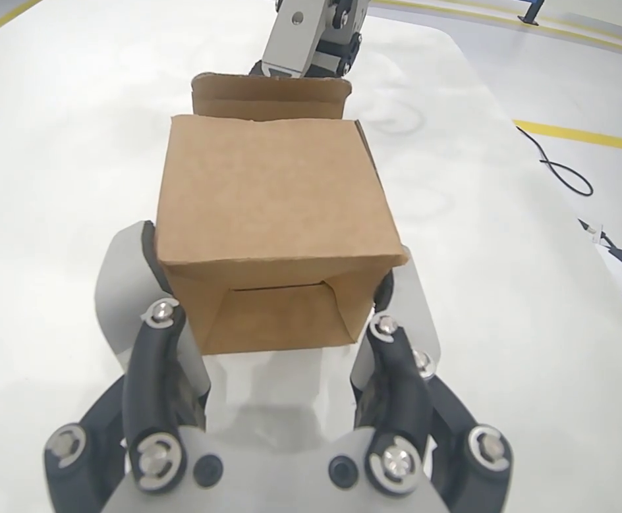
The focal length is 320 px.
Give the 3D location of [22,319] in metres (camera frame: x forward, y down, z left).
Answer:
(0.141, 0.032, 0.145)

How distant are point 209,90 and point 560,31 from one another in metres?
3.769

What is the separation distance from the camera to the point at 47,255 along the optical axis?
6.43 inches

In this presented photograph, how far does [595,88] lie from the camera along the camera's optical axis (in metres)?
1.993

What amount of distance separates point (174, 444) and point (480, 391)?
0.158 meters

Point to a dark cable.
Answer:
[559, 172]

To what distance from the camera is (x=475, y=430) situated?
76 mm

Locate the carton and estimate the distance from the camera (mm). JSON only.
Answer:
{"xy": [273, 199], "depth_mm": 107}

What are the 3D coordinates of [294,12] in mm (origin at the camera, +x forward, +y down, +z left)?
(143, -116, 7)

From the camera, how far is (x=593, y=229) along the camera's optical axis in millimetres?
1108

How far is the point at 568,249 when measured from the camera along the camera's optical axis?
246 mm

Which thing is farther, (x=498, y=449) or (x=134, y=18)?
(x=134, y=18)

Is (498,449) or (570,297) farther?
(570,297)

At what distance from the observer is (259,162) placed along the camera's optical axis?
0.118 meters

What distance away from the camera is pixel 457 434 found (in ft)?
0.253

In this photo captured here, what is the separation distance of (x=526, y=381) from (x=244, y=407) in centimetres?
14.9

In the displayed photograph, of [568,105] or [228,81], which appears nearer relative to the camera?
[228,81]

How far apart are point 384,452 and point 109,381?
0.130 meters

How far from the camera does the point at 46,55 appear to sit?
282 millimetres
